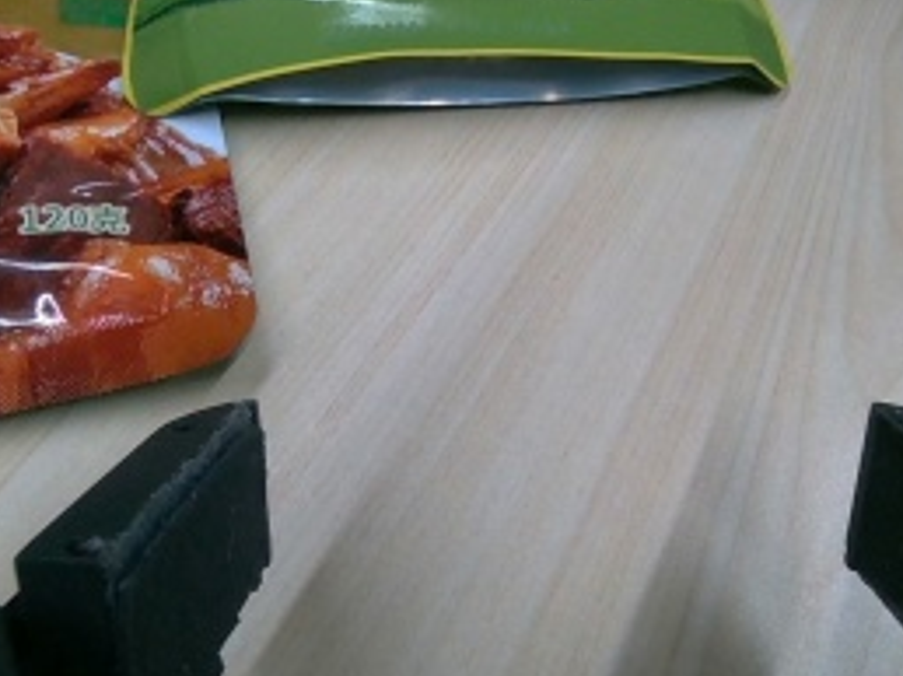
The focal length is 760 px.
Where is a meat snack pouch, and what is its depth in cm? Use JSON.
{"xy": [1, 271], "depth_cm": 12.8}
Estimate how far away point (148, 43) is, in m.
0.160
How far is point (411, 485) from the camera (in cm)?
12.5
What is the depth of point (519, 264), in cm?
14.9
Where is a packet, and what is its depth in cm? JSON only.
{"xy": [362, 40], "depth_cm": 15.1}
